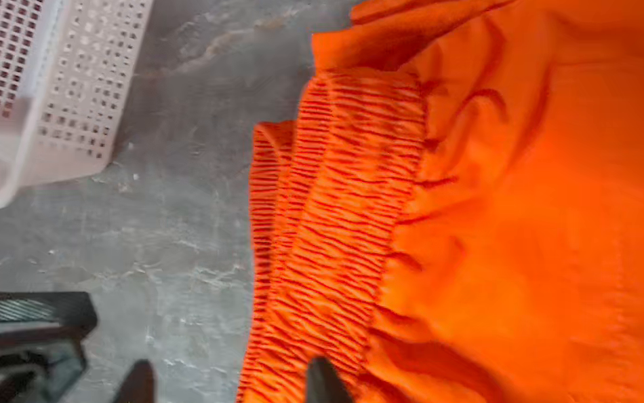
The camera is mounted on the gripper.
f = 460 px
As far as I can tell, the surface at 544,358 is 234 mm from the camera.
Of the surface at 67,313 and the surface at 539,285, nearest the camera position is the surface at 67,313.
The z-distance from the camera to the surface at 273,340 is 242 mm.
The vector from the surface at 405,287 to the surface at 67,313 has a length of 156 mm.
The range from the camera to the surface at 557,133 is 228 mm.
The camera sees the surface at 405,287 at a depth of 245 mm.
Measured from the camera, the surface at 598,316 is 229 mm away.
